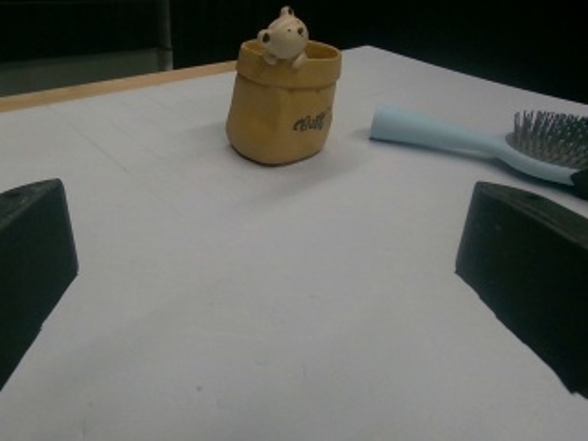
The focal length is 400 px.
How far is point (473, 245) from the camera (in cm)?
8.2
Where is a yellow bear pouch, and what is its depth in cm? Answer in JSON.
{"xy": [280, 116], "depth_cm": 28.1}
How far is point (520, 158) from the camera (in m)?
0.316
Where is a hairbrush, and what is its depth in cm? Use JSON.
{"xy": [559, 144], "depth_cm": 31.7}
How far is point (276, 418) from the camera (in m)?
0.146
